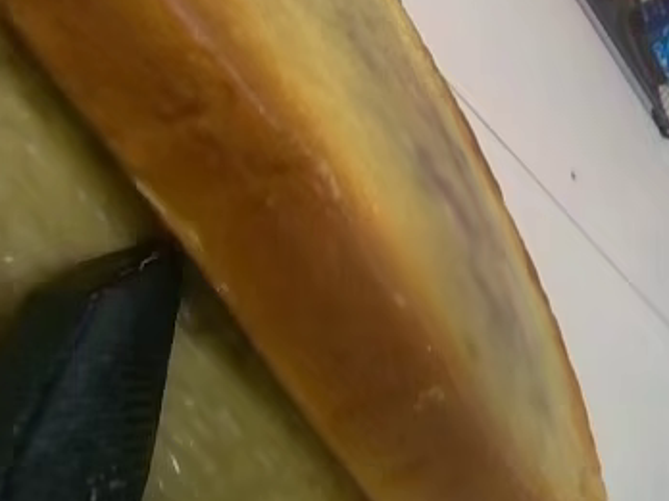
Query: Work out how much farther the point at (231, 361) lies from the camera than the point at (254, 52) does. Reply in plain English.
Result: In this image, the point at (231, 361) is behind the point at (254, 52) by roughly 2.3 centimetres.
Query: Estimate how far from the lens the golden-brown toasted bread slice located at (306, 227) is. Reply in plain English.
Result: From where the picture was taken, the golden-brown toasted bread slice located at (306, 227) is about 8.6 centimetres away.
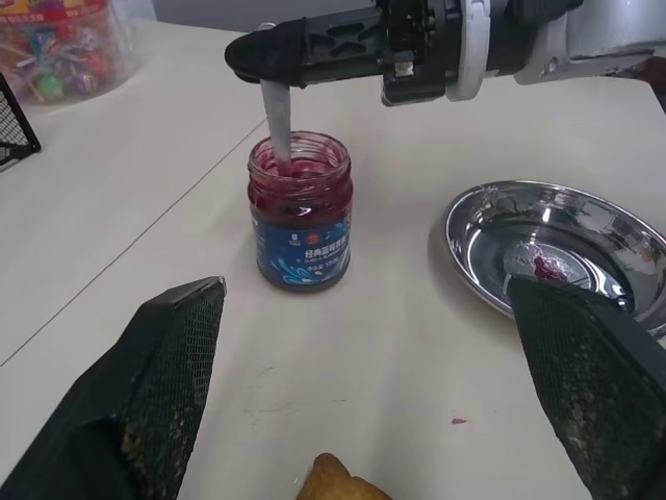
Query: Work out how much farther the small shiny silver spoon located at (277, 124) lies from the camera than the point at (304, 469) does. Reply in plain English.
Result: In this image, the small shiny silver spoon located at (277, 124) is behind the point at (304, 469) by roughly 3.6 centimetres.
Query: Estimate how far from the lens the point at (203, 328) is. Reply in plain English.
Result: From where the picture was taken, the point at (203, 328) is about 8.6 centimetres away.
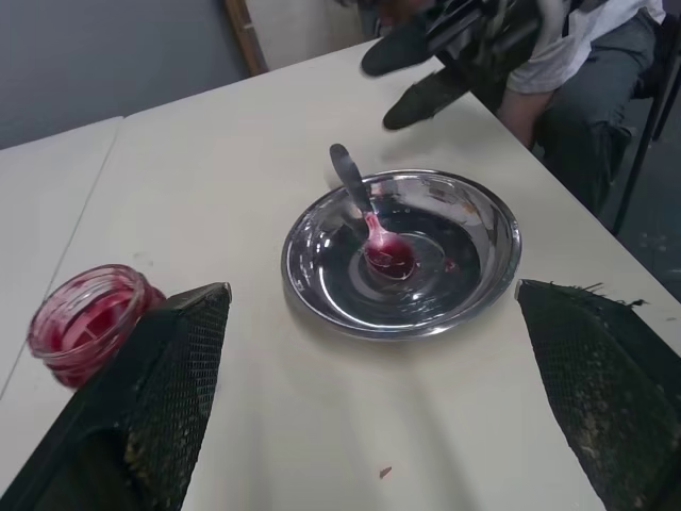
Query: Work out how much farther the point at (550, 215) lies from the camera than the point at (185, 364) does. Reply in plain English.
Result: In this image, the point at (550, 215) is behind the point at (185, 364) by roughly 20.4 centimetres.
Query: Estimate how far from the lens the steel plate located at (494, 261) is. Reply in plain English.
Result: From where the picture was taken, the steel plate located at (494, 261) is about 24.7 centimetres away.
